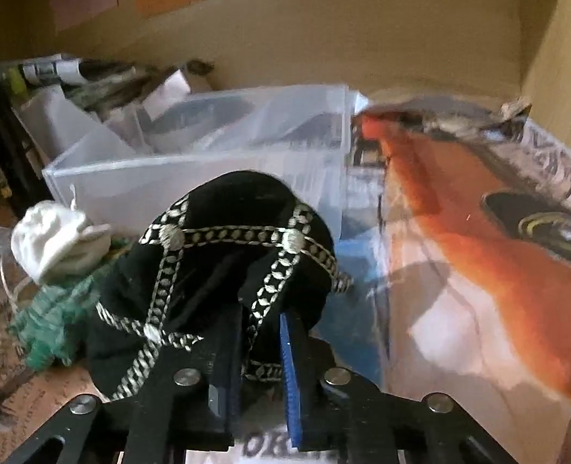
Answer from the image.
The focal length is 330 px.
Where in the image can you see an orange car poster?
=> (509, 252)
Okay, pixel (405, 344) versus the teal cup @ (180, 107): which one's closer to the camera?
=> not in the image
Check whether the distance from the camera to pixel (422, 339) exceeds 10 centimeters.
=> yes
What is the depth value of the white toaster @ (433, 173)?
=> not in frame
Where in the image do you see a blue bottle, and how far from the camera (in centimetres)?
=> can't see any blue bottle
